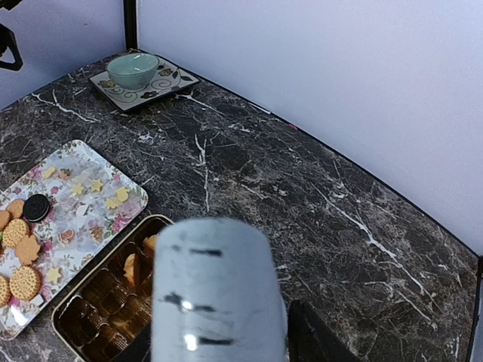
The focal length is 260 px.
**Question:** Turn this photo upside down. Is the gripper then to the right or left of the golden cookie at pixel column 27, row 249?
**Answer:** left

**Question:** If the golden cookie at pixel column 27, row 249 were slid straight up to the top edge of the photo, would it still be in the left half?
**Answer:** yes

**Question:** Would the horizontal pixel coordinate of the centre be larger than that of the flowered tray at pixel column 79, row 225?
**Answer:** yes

